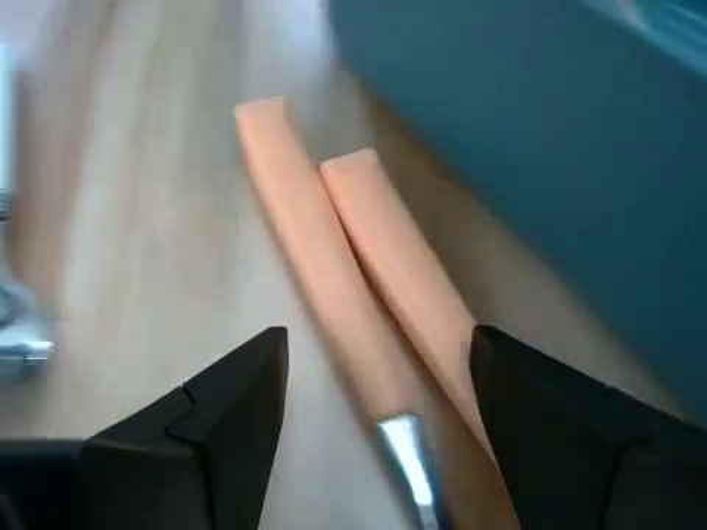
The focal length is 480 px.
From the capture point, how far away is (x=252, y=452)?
0.259 ft

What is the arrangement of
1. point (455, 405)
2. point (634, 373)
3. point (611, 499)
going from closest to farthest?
1. point (611, 499)
2. point (455, 405)
3. point (634, 373)

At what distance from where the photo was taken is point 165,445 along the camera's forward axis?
5.6 centimetres

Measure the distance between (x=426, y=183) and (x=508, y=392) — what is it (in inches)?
3.77

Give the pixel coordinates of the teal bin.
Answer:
(566, 134)

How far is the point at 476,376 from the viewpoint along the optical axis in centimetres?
10.4

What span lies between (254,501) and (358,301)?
0.061m

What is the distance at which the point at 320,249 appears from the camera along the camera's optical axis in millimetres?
136

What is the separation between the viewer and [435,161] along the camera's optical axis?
0.174 m

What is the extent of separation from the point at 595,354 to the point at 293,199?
3.92 inches

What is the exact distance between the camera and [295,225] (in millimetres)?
140

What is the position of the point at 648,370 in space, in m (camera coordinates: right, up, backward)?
(0.083, -0.030, -0.137)

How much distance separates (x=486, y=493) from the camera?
0.110 metres

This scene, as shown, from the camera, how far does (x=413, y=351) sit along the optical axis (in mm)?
125

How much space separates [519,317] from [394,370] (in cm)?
4.7

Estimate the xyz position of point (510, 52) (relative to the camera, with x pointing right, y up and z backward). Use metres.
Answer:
(0.040, 0.055, -0.124)

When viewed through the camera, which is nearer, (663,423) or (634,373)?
(663,423)

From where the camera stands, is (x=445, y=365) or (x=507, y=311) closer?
(x=445, y=365)
